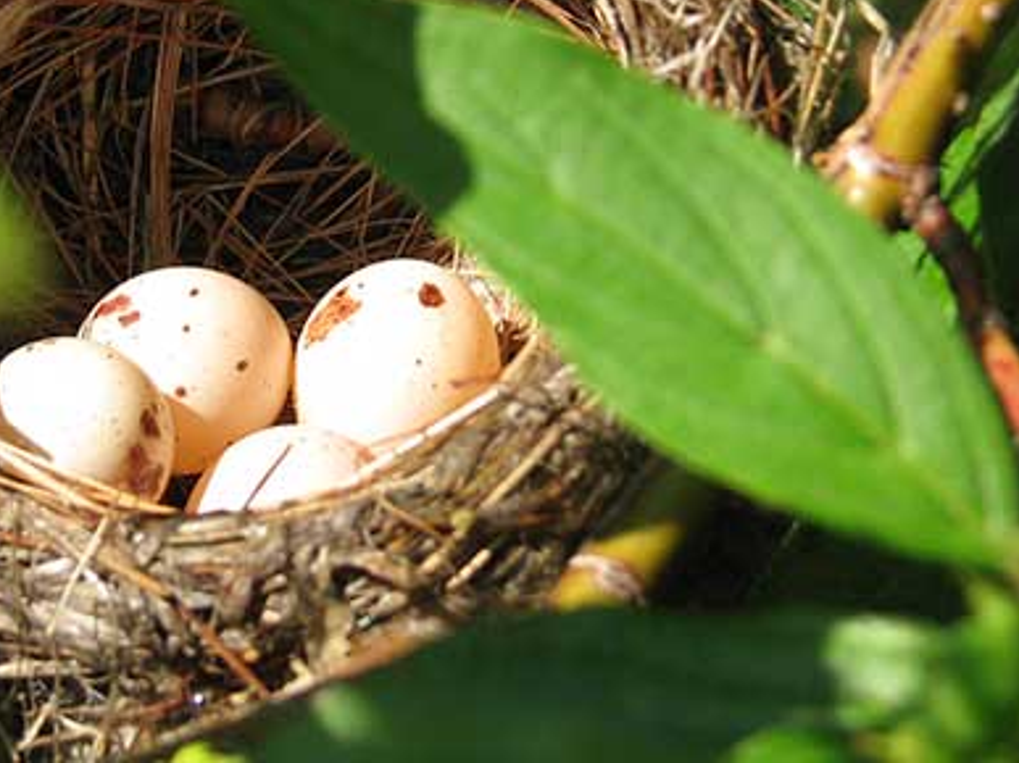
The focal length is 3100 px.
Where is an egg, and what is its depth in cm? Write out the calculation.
Position in the image: (201, 353)
Opposite edges: (132, 280), (267, 424)
Apparent size = √((267 − 132)² + (424 − 280)²) = 197 px
Actual size ≈ 1.5 cm
Depth = focal length × actual size ÷ apparent size = 3100 × 1.5 ÷ 197 = 23.6 cm
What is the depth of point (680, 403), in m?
0.140
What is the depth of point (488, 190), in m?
0.141
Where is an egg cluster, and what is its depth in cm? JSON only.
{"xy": [238, 380], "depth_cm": 24.0}
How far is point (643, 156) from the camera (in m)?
0.143
